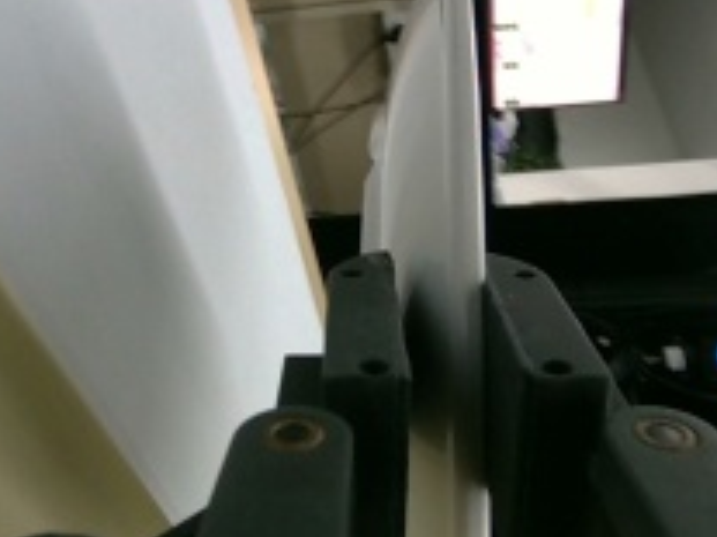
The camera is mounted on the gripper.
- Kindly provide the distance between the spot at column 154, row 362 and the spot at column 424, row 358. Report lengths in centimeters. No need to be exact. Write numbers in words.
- twenty centimetres
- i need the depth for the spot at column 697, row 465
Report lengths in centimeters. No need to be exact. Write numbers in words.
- six centimetres
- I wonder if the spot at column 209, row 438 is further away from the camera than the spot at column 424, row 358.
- yes
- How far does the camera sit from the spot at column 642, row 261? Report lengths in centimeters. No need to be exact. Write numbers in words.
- one hundred forty-one centimetres
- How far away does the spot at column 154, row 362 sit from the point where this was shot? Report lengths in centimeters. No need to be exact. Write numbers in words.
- twenty-seven centimetres
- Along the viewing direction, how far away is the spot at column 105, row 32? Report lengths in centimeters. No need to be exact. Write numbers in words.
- twenty-four centimetres
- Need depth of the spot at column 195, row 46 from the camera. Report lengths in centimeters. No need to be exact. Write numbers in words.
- thirty-two centimetres
